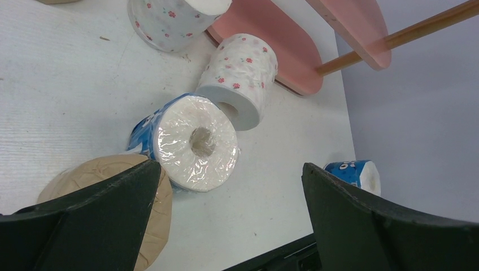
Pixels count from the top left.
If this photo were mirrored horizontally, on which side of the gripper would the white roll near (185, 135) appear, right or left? right
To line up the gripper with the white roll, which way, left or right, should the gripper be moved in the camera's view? left
